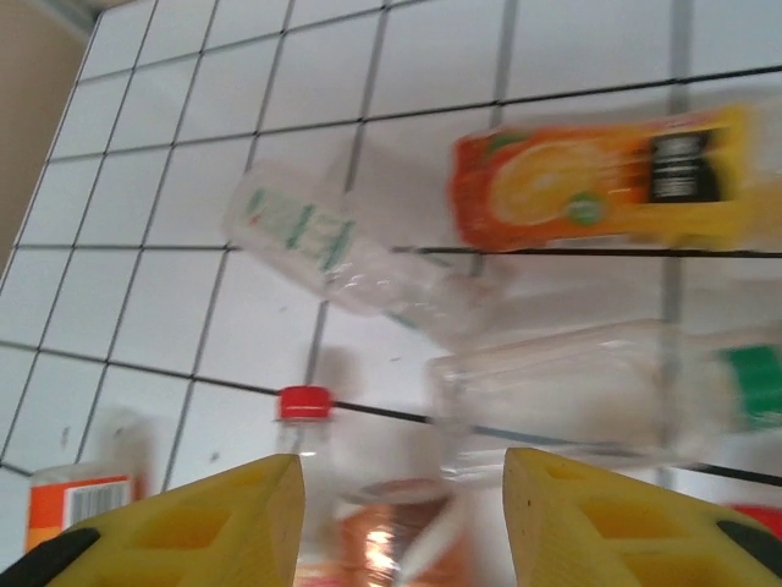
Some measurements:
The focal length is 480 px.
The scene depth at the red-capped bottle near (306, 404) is 26 cm.
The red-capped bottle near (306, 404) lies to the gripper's left.
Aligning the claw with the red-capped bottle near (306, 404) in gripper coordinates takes 5 cm to the left and 9 cm down.
